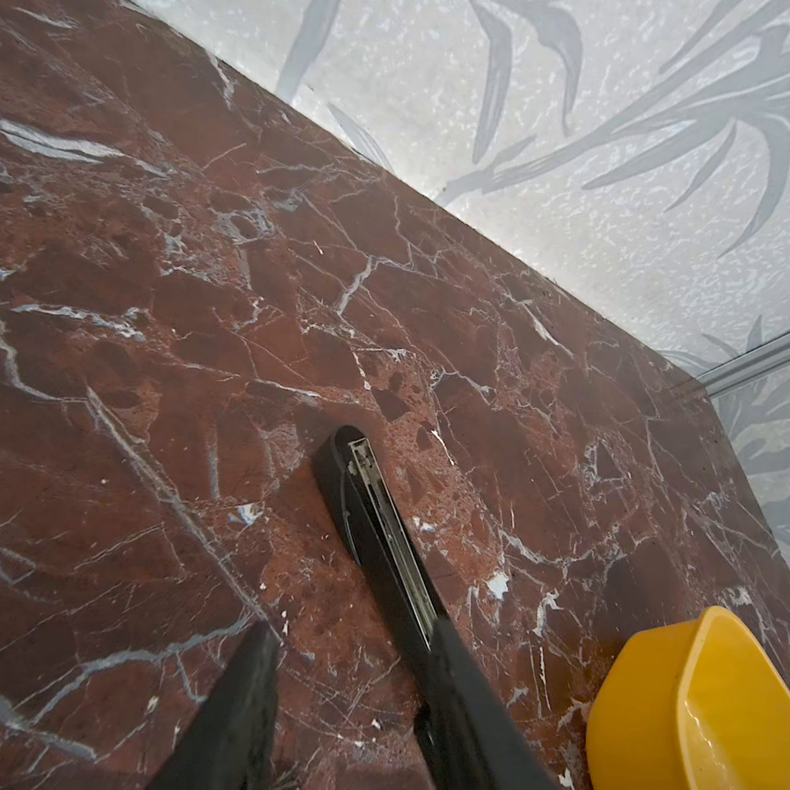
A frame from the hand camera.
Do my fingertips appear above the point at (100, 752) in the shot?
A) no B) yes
B

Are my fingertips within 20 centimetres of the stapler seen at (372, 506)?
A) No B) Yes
B

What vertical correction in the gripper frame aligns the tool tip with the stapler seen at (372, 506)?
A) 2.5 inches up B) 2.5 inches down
B

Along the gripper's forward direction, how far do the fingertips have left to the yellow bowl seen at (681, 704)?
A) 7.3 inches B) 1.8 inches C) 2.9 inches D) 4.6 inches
C

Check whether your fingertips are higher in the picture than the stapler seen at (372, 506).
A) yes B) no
B

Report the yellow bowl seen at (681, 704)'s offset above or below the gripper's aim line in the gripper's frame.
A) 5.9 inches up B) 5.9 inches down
B

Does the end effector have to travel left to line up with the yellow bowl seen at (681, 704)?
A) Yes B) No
B

